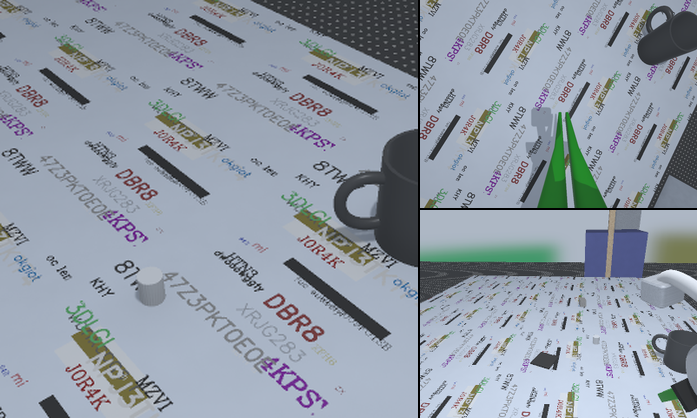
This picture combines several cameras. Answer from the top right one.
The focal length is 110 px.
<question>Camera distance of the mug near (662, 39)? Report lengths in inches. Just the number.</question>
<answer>9.1</answer>
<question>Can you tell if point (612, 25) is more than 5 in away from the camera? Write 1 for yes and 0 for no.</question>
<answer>1</answer>
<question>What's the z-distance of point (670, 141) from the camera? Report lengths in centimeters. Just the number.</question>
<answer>30.0</answer>
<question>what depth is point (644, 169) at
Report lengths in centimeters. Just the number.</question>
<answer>29.0</answer>
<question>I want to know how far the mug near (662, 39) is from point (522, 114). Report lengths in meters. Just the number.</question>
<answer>0.335</answer>
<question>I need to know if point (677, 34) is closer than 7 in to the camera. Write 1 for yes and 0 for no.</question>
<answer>0</answer>
